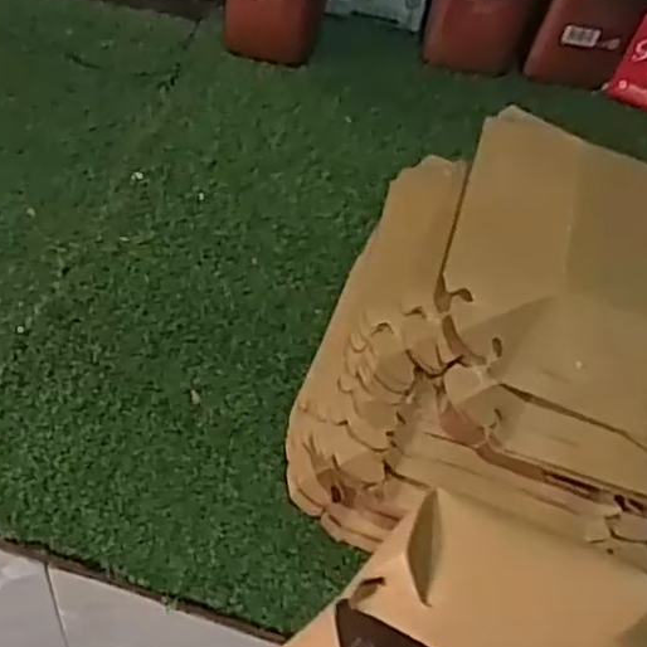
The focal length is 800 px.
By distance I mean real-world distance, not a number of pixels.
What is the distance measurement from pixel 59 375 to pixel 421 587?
0.871ft

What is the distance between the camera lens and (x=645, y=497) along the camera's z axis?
0.367 m

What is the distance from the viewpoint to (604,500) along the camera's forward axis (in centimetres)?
38.0

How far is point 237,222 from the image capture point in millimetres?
552

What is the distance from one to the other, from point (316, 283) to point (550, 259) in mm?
170

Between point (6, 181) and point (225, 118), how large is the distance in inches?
6.85

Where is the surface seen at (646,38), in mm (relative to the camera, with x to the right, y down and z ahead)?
(233, -209, 681)

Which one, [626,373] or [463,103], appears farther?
[463,103]

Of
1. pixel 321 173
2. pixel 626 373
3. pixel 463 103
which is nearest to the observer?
pixel 626 373

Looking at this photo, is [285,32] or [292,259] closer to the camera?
[292,259]

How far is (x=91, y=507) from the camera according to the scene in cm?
38.6

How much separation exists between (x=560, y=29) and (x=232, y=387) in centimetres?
41.7

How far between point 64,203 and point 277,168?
0.155m

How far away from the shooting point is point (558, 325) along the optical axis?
375 millimetres

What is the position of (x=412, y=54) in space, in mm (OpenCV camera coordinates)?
(66, -220, 717)

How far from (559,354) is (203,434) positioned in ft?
0.602

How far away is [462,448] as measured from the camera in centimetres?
37.7

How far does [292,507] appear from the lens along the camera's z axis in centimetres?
41.0

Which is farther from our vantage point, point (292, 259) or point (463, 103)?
point (463, 103)

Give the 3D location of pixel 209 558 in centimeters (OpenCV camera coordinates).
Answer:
(-5.8, 11.7, 38.3)

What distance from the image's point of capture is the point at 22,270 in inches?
19.40

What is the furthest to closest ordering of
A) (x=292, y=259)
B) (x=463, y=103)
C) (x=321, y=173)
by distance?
(x=463, y=103) > (x=321, y=173) > (x=292, y=259)

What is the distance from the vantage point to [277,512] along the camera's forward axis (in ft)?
1.339
